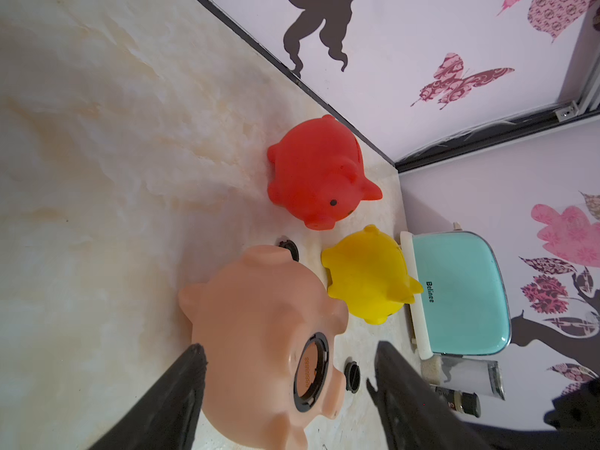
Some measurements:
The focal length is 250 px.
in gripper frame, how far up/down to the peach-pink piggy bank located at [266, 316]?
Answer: 1.0 inches down
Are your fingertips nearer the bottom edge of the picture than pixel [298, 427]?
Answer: No
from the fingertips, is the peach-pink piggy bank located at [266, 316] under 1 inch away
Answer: No
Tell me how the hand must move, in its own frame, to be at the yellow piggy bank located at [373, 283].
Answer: 4.2 inches right, 4.9 inches down and 7.2 inches forward
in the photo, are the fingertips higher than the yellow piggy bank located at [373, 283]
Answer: No
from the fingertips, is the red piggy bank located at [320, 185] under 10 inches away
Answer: Yes
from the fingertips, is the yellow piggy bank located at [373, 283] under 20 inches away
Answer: Yes
